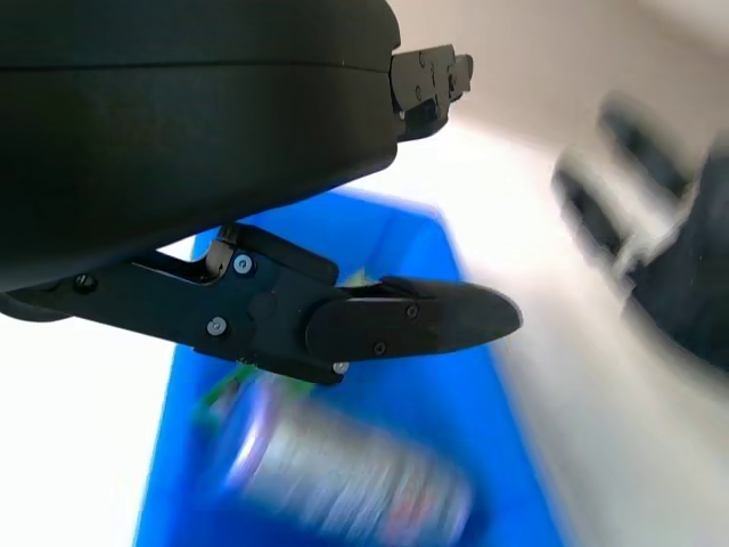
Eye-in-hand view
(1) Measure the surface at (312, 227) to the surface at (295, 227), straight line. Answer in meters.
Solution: Approx. 0.012 metres.
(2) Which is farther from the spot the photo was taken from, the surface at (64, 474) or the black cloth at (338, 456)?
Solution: No black cloth visible.
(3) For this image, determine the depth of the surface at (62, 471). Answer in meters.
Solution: Approx. 0.199 metres.
